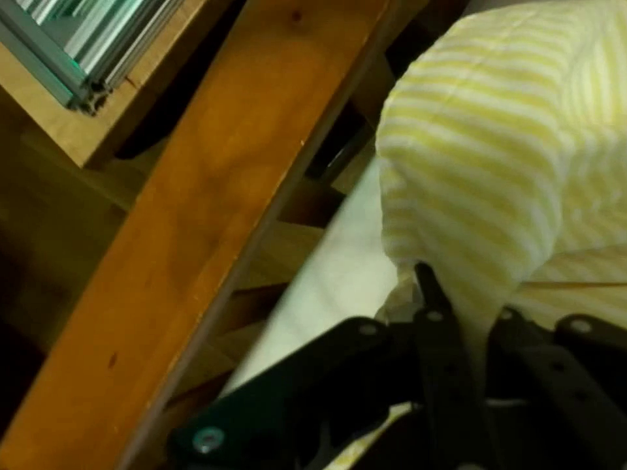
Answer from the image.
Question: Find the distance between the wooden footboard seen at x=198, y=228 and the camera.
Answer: approximately 24.4 centimetres

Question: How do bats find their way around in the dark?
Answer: Many bats use echolocation, making high-pitched calls and listening for the echoes.

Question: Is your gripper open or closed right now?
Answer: Closed on some fabric

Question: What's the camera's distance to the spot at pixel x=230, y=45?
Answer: approximately 24.0 centimetres

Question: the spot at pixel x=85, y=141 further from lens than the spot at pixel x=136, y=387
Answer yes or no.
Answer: yes

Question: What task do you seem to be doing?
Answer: Handling bedding, perhaps making a bed

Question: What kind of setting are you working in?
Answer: I'm beside what looks like a bed with a wooden frame, above a wooden floor.

